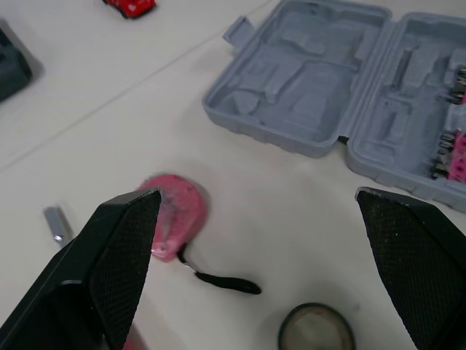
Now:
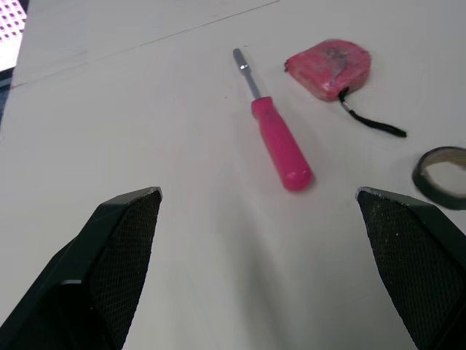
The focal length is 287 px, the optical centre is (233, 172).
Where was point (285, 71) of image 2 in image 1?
hidden
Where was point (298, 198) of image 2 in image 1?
out of view
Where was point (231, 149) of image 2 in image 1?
out of view
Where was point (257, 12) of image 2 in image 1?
[70, 133]
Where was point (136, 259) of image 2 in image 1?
on the gripper
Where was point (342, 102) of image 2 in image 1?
[183, 263]
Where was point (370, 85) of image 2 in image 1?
[211, 221]
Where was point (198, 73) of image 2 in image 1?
[4, 256]
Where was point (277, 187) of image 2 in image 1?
out of view
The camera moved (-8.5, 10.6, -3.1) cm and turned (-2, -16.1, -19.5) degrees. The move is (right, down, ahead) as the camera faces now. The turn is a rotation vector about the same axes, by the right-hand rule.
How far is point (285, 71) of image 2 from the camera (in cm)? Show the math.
Same point in image 1: hidden, so can't triangulate
Estimated depth ≈ 26.9 cm
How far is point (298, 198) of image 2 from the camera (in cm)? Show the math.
Same point in image 1: out of view, so can't triangulate
Estimated depth ≈ 19.2 cm
